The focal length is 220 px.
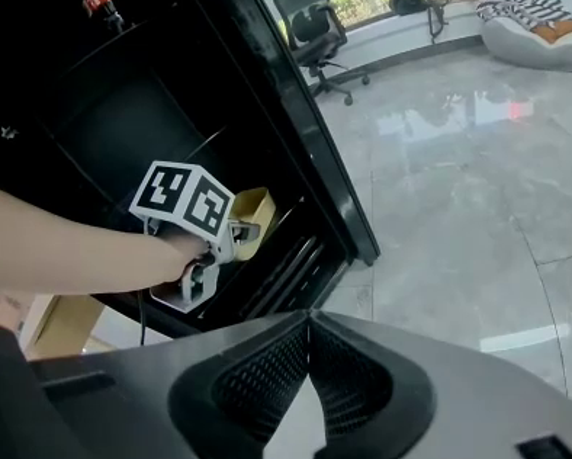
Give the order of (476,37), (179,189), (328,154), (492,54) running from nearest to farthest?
(179,189) → (328,154) → (492,54) → (476,37)

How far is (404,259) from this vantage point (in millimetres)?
518

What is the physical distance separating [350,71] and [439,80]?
835 mm

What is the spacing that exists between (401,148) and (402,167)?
5.02 inches

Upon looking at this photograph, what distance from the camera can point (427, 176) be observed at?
0.627m

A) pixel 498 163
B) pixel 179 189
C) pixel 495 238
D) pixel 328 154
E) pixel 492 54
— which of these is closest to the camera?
pixel 179 189

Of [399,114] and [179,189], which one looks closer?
[179,189]

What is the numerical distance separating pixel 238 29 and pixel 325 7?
1.658 metres

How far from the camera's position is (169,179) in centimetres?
22.9

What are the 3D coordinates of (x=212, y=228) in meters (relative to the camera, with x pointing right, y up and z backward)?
(-0.083, 0.000, -0.246)

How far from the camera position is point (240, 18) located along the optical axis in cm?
19.0

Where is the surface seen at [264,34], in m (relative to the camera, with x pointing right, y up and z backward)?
(-0.032, 0.232, -0.207)

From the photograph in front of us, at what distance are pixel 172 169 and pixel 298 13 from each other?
198.4cm

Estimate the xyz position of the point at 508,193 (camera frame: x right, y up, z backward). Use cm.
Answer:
(62.1, 8.5, -42.9)

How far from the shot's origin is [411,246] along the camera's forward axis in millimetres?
527

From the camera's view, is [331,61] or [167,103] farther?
[331,61]

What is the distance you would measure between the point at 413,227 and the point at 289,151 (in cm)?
43.0

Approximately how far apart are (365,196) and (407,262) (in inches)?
11.67

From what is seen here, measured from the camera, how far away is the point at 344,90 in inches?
52.75

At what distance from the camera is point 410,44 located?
4.029 feet

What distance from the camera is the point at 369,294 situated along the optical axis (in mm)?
516

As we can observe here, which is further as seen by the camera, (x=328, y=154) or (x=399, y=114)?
(x=399, y=114)

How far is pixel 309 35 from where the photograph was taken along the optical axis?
1.319m
